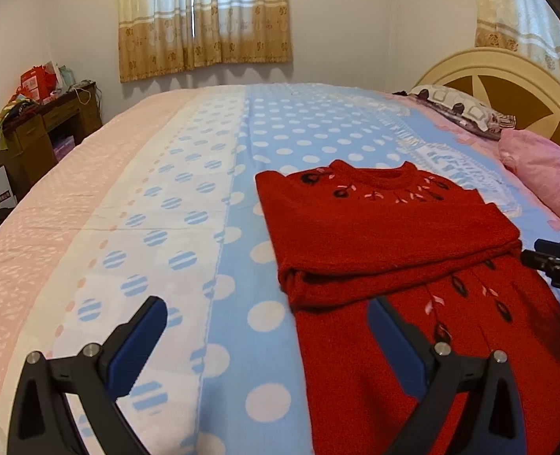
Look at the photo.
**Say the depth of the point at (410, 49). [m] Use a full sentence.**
In camera coordinates, the point at (410, 49) has a depth of 1.346 meters.

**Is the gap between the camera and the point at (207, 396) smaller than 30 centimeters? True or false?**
true

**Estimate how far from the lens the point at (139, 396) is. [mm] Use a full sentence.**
Looking through the camera, the point at (139, 396) is about 123 millimeters away.

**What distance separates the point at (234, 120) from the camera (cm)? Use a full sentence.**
Measured from the camera, the point at (234, 120) is 57.3 centimeters away.

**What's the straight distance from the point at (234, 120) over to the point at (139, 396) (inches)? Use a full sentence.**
The direct distance between the point at (234, 120) and the point at (139, 396) works out to 23.8 inches.

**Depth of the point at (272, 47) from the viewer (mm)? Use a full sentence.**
Looking through the camera, the point at (272, 47) is about 1550 millimeters away.

